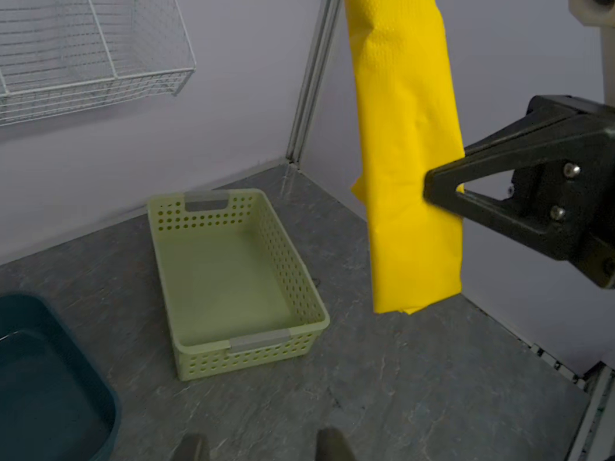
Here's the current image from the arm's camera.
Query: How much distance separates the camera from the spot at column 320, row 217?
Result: 852 mm
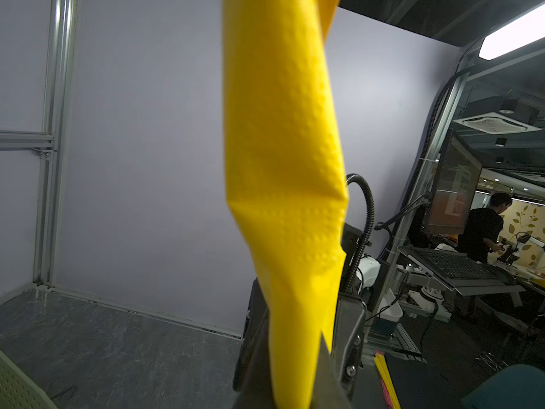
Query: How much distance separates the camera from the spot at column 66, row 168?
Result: 695 mm
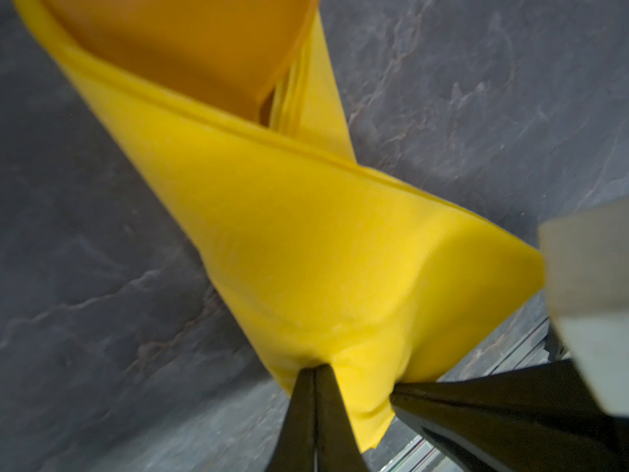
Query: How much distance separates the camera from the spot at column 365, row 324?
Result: 97 mm
